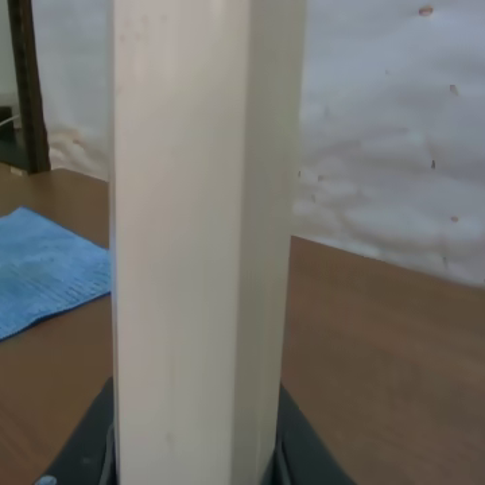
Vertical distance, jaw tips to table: 15 cm
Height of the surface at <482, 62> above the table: 20 cm
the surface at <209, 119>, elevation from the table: 22 cm
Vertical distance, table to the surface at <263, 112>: 22 cm
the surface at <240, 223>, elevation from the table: 20 cm
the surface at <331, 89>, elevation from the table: 17 cm
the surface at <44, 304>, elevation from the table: 0 cm
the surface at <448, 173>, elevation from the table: 10 cm
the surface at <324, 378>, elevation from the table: 0 cm
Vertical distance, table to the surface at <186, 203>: 21 cm
